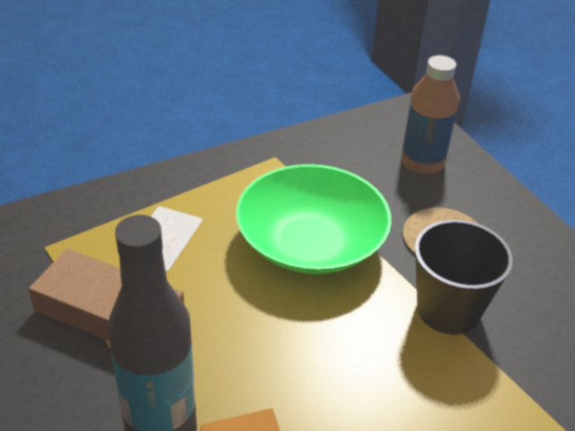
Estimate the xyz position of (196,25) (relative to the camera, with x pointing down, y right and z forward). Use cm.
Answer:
(-59.3, -28.5, 249.7)

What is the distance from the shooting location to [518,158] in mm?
2057

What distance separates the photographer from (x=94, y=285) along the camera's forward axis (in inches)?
29.54

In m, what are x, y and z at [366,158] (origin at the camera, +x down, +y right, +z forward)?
(-0.069, 0.095, 0.966)

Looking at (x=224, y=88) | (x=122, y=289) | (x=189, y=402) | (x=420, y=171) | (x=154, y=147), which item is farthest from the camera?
(x=224, y=88)

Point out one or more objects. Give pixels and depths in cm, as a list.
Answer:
- bottle (150,335): 55.5 cm
- cup (460,264): 78.9 cm

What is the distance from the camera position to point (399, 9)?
216.8 centimetres

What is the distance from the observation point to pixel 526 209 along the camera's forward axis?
35.74 inches

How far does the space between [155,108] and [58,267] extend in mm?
1439

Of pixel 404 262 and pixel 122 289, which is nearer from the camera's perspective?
pixel 122 289

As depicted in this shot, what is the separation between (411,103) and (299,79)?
4.634ft

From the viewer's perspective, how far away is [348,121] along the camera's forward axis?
1021mm

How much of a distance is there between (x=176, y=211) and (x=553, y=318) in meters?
0.408

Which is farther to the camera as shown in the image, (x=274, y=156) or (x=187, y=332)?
(x=274, y=156)

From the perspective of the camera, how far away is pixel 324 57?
238.4 cm

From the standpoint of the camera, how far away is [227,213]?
2.888 feet

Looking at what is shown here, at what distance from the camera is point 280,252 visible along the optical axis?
832mm

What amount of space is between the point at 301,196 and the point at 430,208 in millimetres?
146
